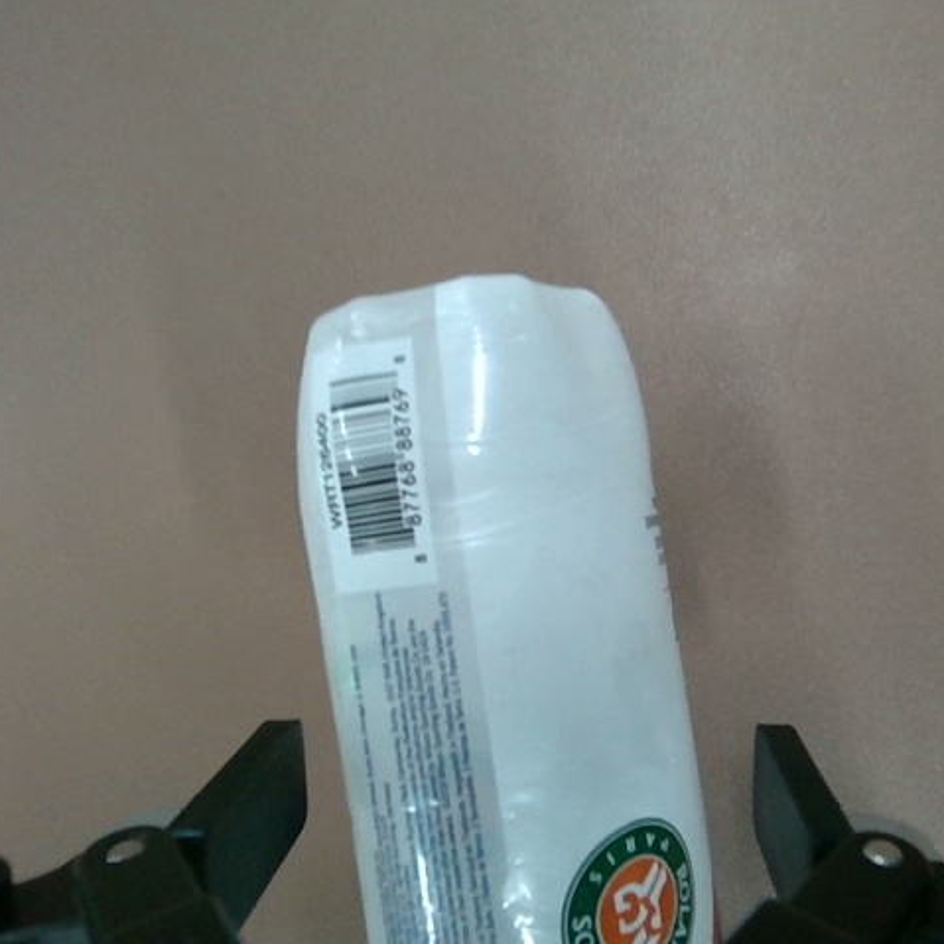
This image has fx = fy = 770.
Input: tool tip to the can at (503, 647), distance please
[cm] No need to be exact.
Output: Approximately 5 centimeters
